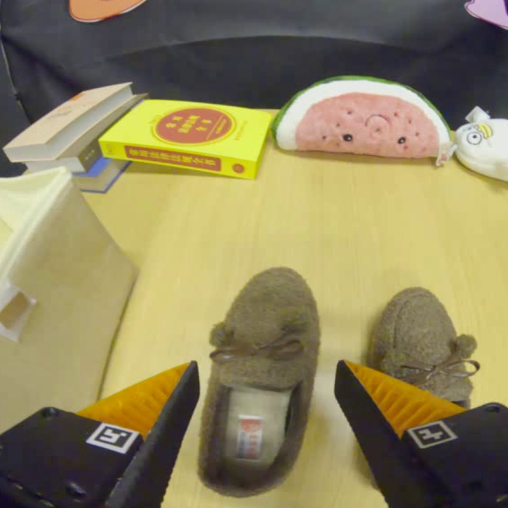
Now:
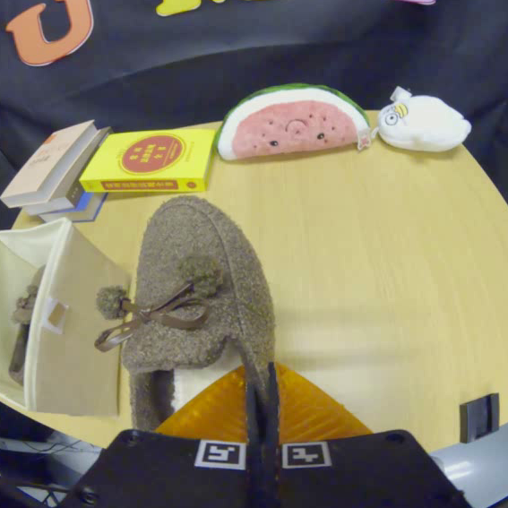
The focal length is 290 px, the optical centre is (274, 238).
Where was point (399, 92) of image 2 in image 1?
[477, 112]
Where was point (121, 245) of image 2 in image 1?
[133, 230]
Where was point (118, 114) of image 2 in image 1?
[159, 82]
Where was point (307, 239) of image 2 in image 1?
[382, 259]
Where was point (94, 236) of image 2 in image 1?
[101, 211]
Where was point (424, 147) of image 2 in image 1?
[504, 175]
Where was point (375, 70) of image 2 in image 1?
[447, 87]
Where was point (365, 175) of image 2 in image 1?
[443, 195]
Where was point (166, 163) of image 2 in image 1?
[210, 138]
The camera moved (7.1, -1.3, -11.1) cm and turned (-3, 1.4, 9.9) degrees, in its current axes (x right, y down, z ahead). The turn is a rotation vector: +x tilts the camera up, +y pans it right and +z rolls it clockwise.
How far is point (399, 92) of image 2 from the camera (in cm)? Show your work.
Same point in image 1: (477, 112)
Lens distortion: too large to triangulate
Depth by eye ≈ 55.3 cm
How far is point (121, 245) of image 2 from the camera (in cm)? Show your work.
Same point in image 1: (133, 230)
Lens distortion: too large to triangulate
Depth by eye ≈ 45.1 cm
